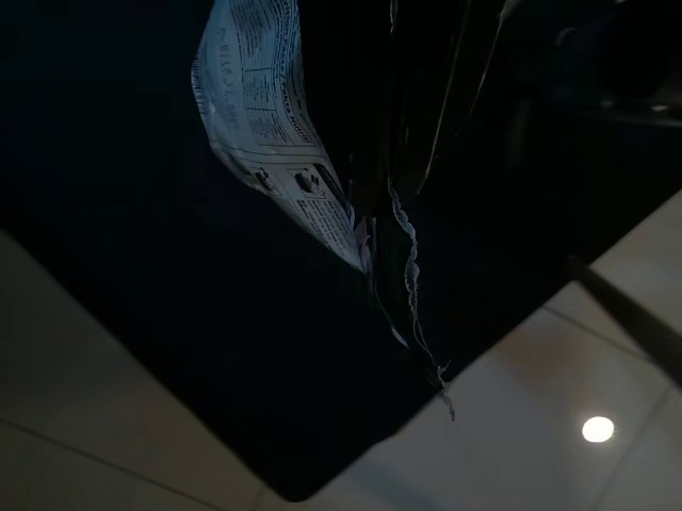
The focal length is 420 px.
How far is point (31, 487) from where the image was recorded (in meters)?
0.815

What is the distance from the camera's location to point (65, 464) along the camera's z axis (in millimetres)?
816

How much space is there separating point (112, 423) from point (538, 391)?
2.671 ft

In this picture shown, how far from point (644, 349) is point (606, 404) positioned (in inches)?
18.13

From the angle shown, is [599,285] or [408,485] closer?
[599,285]

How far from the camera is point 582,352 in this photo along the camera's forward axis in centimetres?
79.9

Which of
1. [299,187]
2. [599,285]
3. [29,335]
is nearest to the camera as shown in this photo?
[299,187]

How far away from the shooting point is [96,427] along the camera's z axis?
807 mm

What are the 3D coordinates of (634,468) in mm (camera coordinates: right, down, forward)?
(586, 414, 849)

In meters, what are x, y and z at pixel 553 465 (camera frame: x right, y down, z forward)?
(0.415, 0.399, 0.831)

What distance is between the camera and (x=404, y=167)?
0.079 meters

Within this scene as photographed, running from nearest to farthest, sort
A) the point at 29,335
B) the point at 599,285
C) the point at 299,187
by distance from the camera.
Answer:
the point at 299,187 → the point at 599,285 → the point at 29,335

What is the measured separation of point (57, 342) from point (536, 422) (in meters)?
0.918

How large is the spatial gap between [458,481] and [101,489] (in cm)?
70.0

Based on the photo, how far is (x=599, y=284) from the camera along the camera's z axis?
585 millimetres

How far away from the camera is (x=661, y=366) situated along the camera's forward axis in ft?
1.378

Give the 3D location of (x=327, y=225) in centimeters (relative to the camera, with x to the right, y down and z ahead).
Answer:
(-0.5, -1.3, 14.4)

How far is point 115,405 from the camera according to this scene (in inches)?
31.41

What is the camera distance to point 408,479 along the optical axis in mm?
825

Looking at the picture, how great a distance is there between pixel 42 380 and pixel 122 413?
0.531 ft

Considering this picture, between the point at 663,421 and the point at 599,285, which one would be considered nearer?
the point at 599,285

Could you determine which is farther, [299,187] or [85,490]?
[85,490]

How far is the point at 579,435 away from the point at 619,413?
9.1 cm
